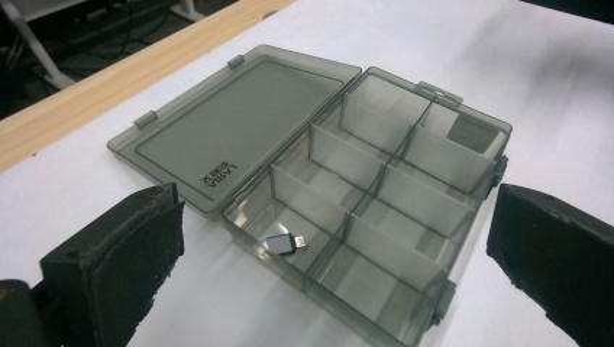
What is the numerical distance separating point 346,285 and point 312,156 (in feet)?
0.354

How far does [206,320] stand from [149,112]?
194mm

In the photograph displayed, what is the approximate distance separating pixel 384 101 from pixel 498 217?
0.230 m

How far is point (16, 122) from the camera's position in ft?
1.049

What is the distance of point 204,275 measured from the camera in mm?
212

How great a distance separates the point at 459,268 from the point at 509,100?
0.715 ft

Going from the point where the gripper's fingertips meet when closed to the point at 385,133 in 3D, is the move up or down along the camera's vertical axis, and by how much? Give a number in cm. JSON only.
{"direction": "up", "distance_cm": 4.1}

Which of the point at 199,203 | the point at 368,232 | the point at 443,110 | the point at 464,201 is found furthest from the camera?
the point at 443,110

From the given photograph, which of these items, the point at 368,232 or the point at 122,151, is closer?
the point at 368,232

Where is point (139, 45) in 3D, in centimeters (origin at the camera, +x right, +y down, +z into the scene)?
(-82.9, -63.6, 154.6)

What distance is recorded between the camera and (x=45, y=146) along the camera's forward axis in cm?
29.6

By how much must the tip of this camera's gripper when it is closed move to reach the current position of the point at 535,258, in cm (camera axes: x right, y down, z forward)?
(4.5, 1.3, -3.9)

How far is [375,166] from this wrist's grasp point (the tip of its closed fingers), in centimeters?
12.2

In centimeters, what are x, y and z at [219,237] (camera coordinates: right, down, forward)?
(-6.4, 4.7, 22.9)

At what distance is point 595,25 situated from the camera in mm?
437

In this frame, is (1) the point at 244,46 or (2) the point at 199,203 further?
(1) the point at 244,46

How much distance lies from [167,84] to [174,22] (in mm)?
1635

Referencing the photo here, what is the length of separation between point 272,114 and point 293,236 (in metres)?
0.127

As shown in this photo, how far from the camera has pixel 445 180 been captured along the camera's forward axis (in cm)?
25.9

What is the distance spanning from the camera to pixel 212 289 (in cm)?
20.6

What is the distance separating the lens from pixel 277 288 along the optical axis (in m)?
0.208

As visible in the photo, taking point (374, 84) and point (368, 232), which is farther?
point (374, 84)

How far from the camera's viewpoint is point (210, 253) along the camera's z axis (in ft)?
0.726

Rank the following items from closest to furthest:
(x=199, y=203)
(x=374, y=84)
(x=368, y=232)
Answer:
(x=368, y=232) → (x=199, y=203) → (x=374, y=84)

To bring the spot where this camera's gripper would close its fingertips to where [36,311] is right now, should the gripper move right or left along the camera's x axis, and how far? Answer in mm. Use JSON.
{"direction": "left", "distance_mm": 51}

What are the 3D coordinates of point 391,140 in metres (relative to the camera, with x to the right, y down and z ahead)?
(0.072, -0.028, 0.268)

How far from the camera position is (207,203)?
0.224 meters
